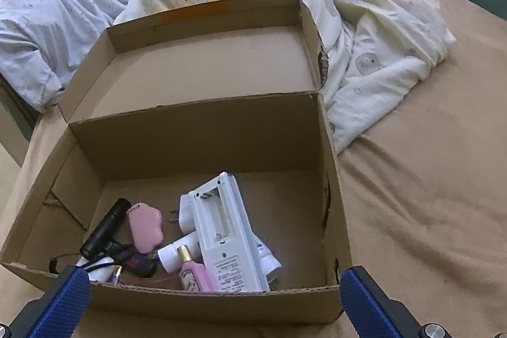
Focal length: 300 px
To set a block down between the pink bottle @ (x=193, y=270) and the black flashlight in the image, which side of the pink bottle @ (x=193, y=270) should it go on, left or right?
Left.

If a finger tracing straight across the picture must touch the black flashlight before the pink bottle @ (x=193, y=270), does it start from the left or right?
Left.

